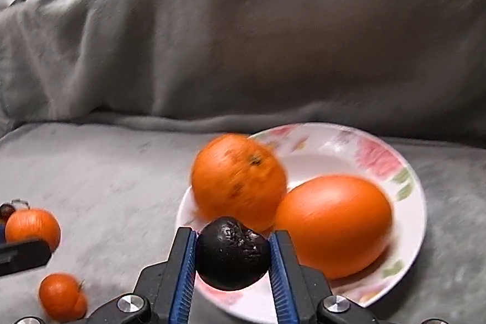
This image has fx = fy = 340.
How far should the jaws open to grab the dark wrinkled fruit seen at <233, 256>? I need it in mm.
about 26 mm
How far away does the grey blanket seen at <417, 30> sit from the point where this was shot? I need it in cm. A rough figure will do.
about 23 cm
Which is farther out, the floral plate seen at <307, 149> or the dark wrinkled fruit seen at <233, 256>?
the floral plate
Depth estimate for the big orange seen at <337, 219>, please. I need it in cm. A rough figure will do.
about 18 cm
